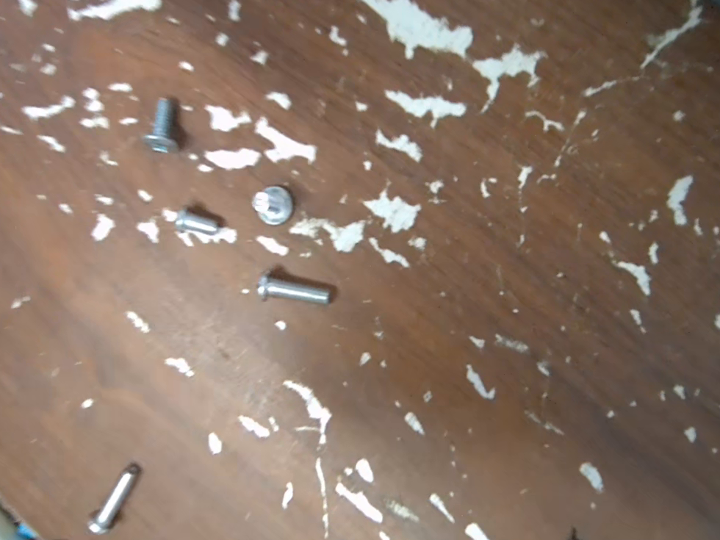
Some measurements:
Prompt: Tell me: the point at column 703, row 203 or the point at column 5, row 456, which is nearer the camera? Tell me briefly.
Response: The point at column 703, row 203.

Prompt: Is the point at column 231, row 488 nearer than 220 millimetres to the camera or not?
Response: Yep

Prompt: For this image, determine the depth of the point at column 366, row 355. Tell me briefly.
Response: Approximately 161 millimetres.

Prompt: Along the viewing direction, how far away is the point at column 327, row 527? Tell me briefly.
Response: Depth: 164 millimetres.

Prompt: Are the camera and the point at column 516, row 484 separated by more than 80 millimetres?
Response: Yep

Prompt: Range to the point at column 617, row 317? Answer in a sentence.
Response: I'd estimate 152 millimetres.

Prompt: Roughly how far is the point at column 516, row 484 from the point at column 703, row 203 in the actual scene? Tell me briefly.
Response: Around 92 millimetres.

